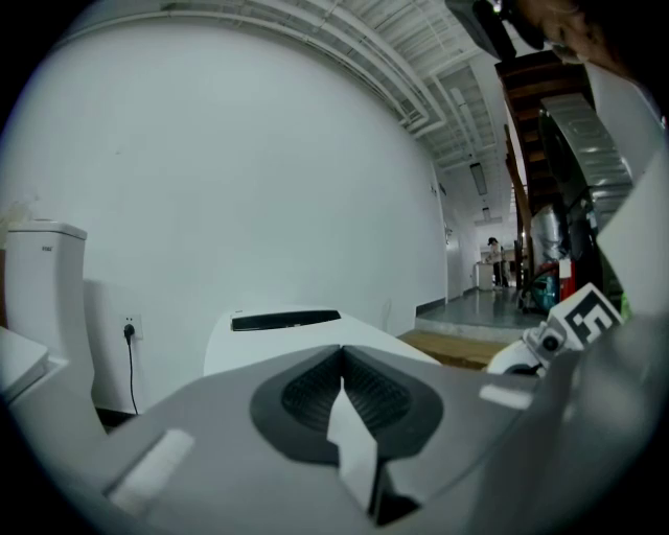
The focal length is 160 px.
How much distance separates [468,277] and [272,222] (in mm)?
4088

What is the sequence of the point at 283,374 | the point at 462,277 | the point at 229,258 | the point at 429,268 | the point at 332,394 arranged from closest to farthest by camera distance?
the point at 283,374 → the point at 332,394 → the point at 229,258 → the point at 429,268 → the point at 462,277

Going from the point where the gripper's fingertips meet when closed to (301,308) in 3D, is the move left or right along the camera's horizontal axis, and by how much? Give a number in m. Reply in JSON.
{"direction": "left", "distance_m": 0.121}

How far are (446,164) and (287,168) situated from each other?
10.457 feet

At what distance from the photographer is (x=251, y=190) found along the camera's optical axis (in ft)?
1.793

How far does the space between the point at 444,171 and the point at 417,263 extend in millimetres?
2559

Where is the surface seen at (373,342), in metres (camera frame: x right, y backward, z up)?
(0.081, -0.339, -0.175)

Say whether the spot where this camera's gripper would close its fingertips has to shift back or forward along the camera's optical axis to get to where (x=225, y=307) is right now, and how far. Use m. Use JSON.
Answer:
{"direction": "forward", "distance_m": 0.363}

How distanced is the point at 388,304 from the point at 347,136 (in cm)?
119.3

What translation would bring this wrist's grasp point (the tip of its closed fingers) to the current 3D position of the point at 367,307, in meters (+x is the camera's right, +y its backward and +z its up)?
(0.160, -0.781, -0.187)

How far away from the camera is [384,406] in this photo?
2.39 inches

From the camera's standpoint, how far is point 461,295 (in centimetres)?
240.0

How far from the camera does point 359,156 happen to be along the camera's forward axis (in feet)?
3.125

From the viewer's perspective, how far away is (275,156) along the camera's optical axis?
1.992 feet

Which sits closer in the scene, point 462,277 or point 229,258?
point 229,258

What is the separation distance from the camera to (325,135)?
2.590ft

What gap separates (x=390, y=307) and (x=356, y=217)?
0.631 meters

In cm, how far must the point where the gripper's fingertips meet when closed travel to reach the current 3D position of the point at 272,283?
54.2

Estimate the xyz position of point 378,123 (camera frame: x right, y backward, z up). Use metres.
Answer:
(0.392, -1.197, 1.391)

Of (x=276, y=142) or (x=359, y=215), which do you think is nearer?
(x=276, y=142)

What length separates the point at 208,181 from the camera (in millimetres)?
444

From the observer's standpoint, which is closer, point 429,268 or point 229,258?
point 229,258

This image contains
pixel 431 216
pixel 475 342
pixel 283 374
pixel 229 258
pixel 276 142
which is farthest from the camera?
pixel 431 216

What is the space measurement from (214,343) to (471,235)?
5.149 m

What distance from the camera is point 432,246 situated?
158.8 cm

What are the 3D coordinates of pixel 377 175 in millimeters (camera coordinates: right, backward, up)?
(293, -1061, 683)

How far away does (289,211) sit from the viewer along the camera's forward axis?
0.643 meters
